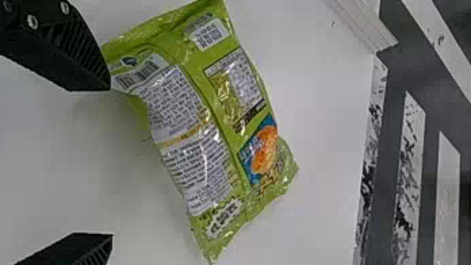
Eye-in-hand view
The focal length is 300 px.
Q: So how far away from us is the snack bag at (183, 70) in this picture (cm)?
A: 25.0 centimetres
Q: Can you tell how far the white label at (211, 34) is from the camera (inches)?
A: 10.5 inches
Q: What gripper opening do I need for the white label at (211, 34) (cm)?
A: 1.9 centimetres
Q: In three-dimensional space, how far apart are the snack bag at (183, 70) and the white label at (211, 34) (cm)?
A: 4.8 centimetres
